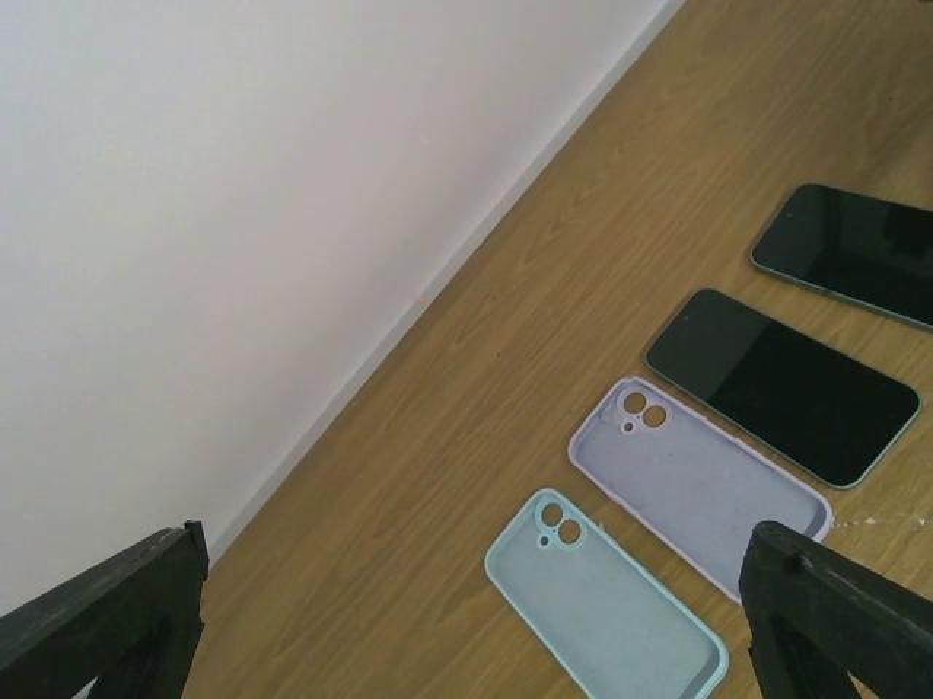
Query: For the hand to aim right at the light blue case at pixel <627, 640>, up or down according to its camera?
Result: down
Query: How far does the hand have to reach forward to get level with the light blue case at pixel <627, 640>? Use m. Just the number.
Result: 0.160
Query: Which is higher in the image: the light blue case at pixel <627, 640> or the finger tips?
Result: The finger tips.
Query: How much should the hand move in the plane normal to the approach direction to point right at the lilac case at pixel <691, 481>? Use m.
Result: right: 0.140, then down: 0.151
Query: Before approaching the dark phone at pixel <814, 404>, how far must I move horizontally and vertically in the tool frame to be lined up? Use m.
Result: right: 0.205, then down: 0.098
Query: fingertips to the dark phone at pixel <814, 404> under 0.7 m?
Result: Yes.
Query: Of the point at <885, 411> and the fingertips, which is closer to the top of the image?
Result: The point at <885, 411>.
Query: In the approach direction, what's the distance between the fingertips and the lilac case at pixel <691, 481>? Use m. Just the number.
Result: 0.215
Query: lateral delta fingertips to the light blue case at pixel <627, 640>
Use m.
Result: right: 0.096
